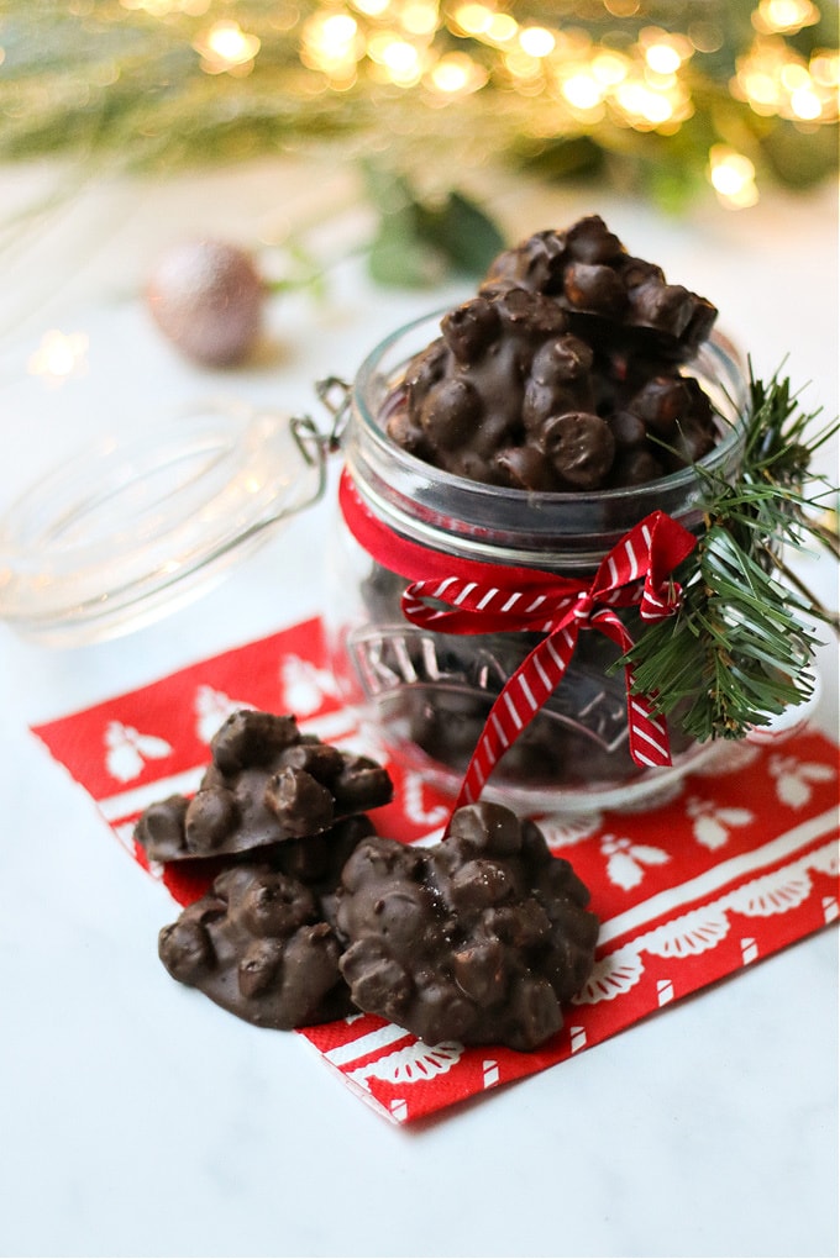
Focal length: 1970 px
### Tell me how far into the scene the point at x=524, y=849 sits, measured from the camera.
48.1 cm.

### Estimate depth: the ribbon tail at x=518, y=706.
49.0 cm.

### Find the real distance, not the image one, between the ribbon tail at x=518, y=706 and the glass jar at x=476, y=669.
2.1 cm.

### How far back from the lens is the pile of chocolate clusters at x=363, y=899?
46.5 cm.

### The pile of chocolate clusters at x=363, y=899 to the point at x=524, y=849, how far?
4.3 cm.

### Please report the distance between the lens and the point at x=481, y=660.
50.4 cm.

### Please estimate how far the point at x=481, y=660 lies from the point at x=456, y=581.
3.1 cm.

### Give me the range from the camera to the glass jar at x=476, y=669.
50.5 cm.

